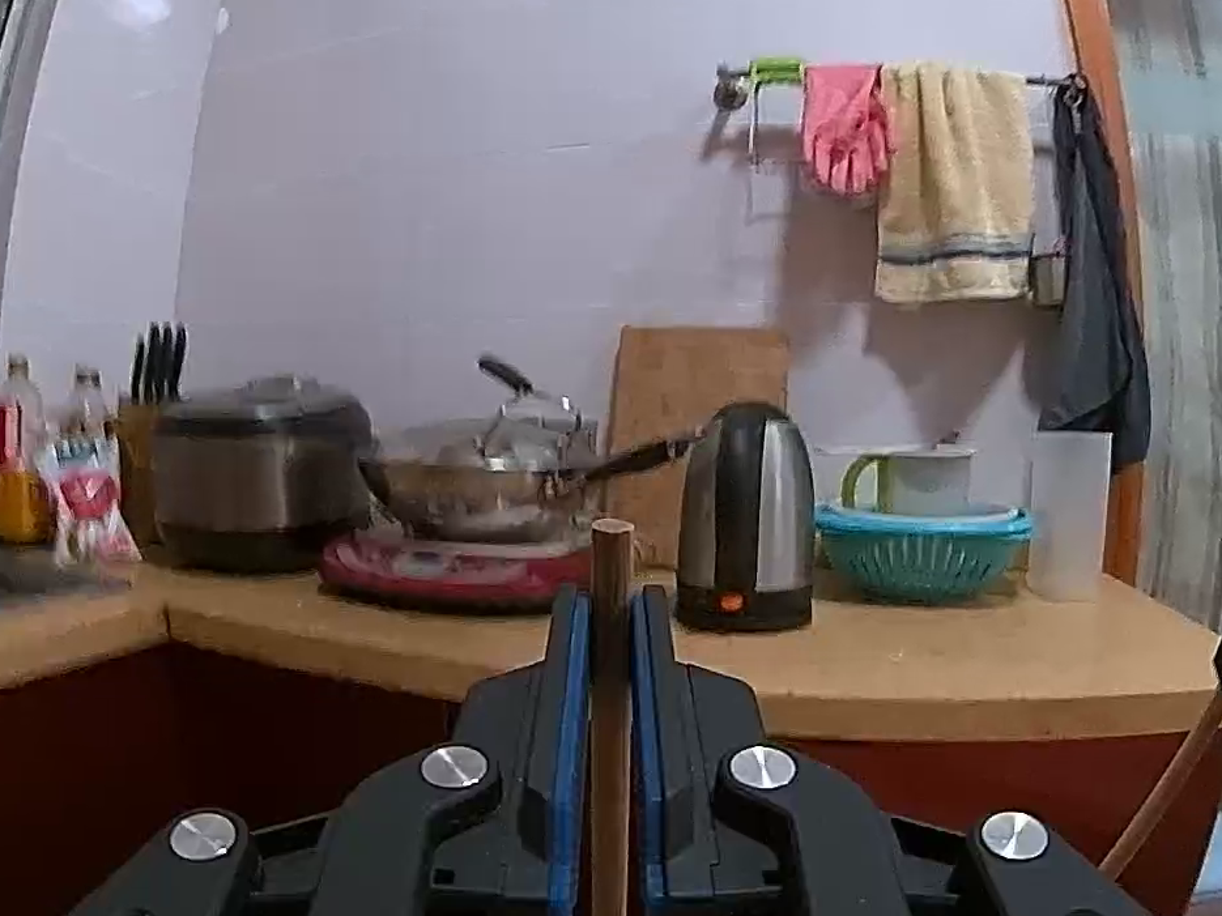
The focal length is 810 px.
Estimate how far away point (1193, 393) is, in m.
1.214
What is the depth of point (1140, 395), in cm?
93.3
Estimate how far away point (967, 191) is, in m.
1.004
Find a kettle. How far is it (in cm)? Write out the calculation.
Location: (744, 550)
Endpoints: (682, 514), (813, 517)
Size in pixels = √((813 − 682)² + (517 − 514)²) = 131 px
Actual size ≈ 13.4 cm
Depth = focal length × actual size ÷ size in pixels = 810 × 13.4 ÷ 131 = 82.9 cm
